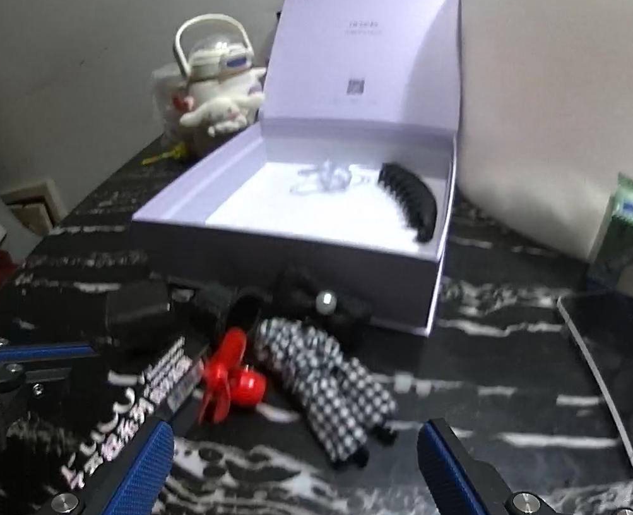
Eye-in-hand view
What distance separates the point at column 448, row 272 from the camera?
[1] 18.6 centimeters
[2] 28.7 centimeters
2
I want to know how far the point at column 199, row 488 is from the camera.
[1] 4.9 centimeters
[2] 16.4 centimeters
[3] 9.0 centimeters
2
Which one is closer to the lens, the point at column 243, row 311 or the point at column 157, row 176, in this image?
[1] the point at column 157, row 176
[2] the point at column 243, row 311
2
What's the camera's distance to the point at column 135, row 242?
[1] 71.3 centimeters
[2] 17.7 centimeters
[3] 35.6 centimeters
3
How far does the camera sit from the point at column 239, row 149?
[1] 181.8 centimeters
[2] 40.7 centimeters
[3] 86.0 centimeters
2
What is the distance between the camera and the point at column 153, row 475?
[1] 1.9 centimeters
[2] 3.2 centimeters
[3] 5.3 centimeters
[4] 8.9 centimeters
4
